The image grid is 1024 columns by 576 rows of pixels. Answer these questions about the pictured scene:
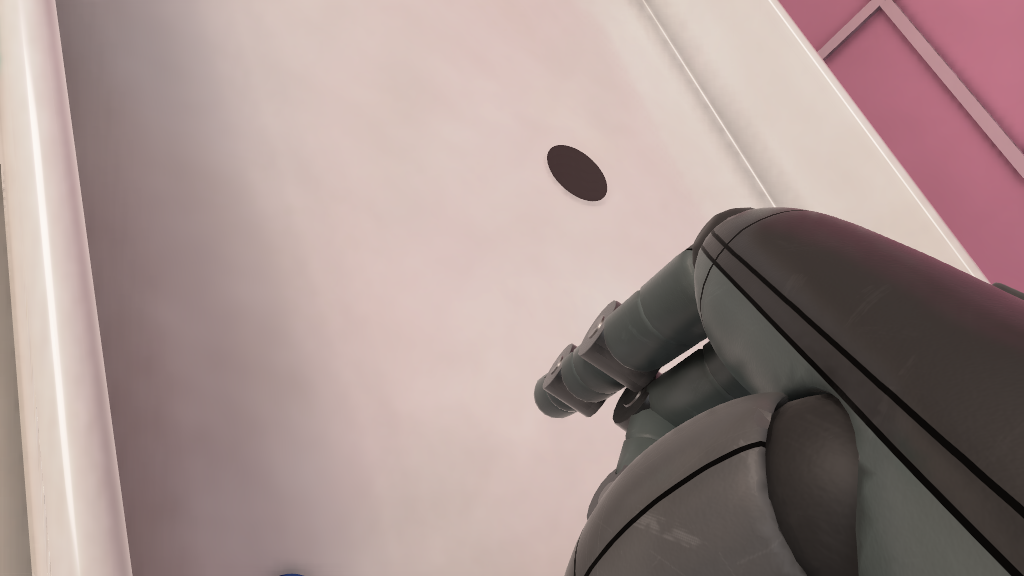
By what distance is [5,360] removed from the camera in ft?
0.93

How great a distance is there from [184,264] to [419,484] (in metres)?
0.15

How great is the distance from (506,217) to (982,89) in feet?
2.72

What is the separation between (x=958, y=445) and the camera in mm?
66

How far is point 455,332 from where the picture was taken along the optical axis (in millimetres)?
388

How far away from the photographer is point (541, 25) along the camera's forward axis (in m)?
0.64

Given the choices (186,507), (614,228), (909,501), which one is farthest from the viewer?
(614,228)

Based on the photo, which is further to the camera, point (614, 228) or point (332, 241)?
point (614, 228)

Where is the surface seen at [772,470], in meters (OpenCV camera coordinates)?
(0.031, 0.022, 0.083)

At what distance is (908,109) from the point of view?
1.01 m

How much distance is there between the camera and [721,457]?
8.6cm

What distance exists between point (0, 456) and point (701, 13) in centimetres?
70.5

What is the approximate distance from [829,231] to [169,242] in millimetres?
306

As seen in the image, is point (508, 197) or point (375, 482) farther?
point (508, 197)

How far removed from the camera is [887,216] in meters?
0.59

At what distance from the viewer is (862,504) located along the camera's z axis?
74 millimetres

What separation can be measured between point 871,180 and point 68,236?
60.0 cm

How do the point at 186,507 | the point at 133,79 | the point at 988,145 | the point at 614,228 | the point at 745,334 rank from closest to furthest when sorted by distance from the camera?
1. the point at 745,334
2. the point at 186,507
3. the point at 133,79
4. the point at 614,228
5. the point at 988,145

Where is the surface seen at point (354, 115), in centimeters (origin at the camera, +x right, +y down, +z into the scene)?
(-10.1, -11.1, 44.3)

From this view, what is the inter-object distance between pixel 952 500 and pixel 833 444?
0.054ft

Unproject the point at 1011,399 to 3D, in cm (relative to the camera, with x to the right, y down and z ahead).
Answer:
(4.8, 1.1, 6.6)

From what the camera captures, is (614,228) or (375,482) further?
(614,228)

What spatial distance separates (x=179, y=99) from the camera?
379 mm
